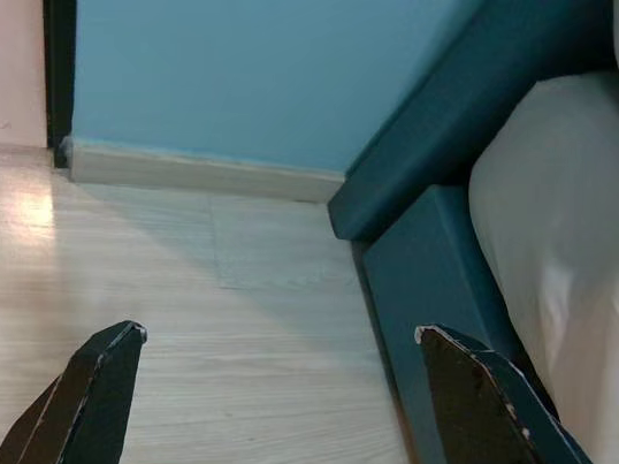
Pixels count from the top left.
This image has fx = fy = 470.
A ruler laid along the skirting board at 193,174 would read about 45.7 centimeters.
